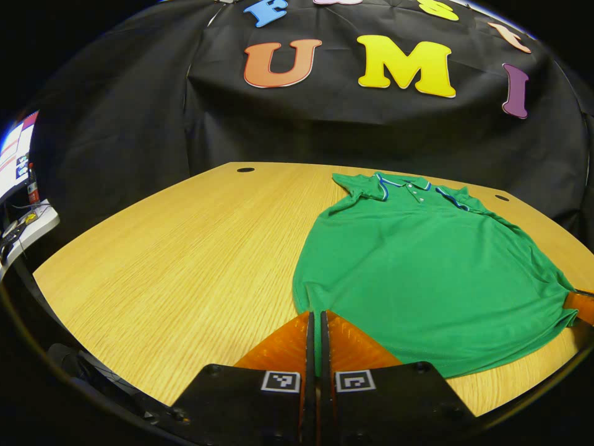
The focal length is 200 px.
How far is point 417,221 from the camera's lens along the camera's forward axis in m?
0.259

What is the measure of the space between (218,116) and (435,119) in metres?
0.802

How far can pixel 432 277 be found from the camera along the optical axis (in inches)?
6.33

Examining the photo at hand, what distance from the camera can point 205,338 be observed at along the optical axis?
4.73 inches

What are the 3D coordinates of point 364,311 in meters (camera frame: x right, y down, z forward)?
(0.054, 0.083, 0.140)

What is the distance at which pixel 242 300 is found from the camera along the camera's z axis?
0.158 meters

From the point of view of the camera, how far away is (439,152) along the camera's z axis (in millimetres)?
527

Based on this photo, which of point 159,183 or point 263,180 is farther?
point 159,183

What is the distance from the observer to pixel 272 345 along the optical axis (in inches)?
3.45

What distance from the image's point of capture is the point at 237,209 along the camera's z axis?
308 mm

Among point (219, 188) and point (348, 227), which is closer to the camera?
point (348, 227)

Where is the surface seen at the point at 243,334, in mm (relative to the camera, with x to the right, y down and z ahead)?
(-43, 97, 127)

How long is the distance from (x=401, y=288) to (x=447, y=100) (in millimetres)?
752

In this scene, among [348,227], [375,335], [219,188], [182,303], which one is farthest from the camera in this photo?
[219,188]

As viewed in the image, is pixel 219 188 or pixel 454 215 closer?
pixel 454 215

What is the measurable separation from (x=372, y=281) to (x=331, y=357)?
4.23 inches

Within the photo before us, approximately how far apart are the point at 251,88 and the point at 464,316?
0.841 m

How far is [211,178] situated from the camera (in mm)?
455

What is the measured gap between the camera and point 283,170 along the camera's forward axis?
522 mm

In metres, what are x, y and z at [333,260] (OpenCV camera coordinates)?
(0.039, 0.046, 0.206)

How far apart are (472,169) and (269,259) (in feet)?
2.682

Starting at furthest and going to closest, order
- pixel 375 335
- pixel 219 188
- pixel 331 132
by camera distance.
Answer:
pixel 331 132 → pixel 219 188 → pixel 375 335

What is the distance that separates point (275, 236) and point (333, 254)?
7.6cm
